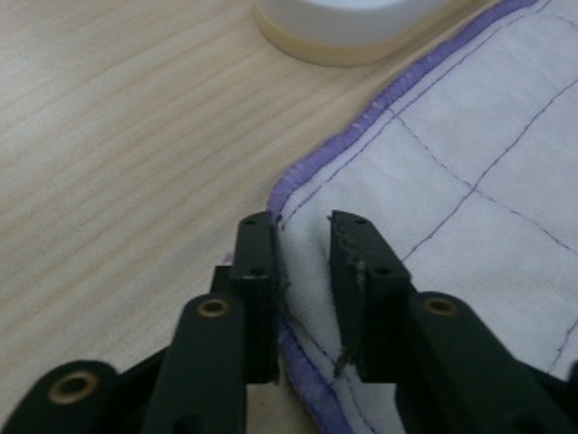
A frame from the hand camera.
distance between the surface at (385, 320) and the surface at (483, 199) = 2.3 inches
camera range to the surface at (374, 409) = 3.3 inches
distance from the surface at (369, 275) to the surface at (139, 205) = 3.2 inches
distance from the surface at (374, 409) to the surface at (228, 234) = 2.5 inches
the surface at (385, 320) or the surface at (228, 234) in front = The surface at (385, 320)
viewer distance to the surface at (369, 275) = 2.8 inches
